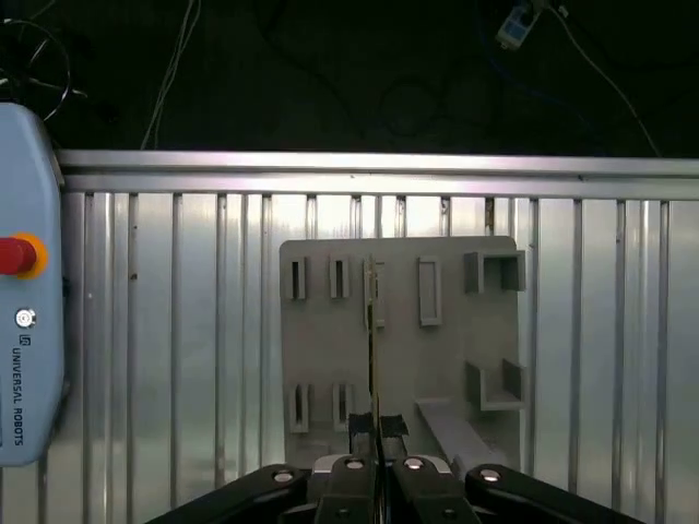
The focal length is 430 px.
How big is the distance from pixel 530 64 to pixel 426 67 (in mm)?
298

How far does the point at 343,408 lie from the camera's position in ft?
1.204

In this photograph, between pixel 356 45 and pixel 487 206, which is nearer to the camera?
pixel 487 206

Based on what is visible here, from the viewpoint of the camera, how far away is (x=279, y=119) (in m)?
1.201

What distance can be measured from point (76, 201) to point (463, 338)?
365mm

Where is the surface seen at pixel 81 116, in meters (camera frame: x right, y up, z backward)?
(-0.754, 0.426, -1.202)

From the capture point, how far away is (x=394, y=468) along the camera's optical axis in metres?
0.115

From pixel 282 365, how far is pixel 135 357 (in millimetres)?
133

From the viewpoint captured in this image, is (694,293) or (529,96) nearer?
(694,293)

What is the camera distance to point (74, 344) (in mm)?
384

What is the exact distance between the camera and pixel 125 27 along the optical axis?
1211 millimetres

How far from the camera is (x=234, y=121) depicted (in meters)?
1.201

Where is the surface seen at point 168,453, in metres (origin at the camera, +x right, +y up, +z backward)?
(-0.163, -0.168, -0.387)

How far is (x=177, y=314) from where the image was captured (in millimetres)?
386

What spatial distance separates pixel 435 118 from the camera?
3.949 feet

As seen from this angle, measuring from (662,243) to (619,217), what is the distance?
4.5 cm

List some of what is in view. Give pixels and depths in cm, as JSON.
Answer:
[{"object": "fixture plate", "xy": [328, 349], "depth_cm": 37.6}]
